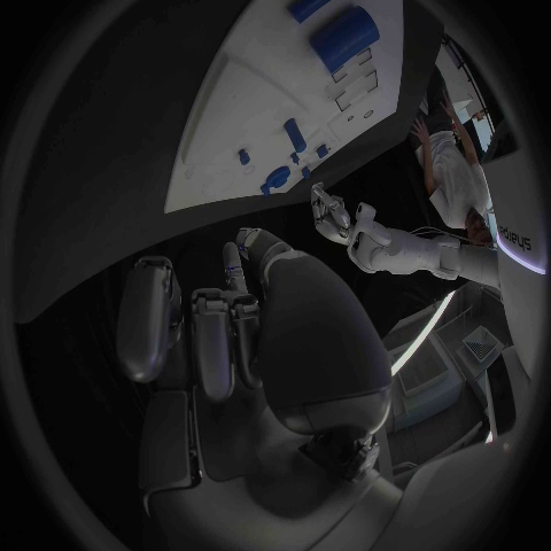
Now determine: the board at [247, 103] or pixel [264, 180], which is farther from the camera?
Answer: pixel [264, 180]
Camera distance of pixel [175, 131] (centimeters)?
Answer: 11.6 centimeters
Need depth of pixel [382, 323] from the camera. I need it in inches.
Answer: 39.3 inches
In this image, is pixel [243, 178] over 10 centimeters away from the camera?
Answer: yes
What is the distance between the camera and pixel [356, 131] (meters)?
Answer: 0.270 meters
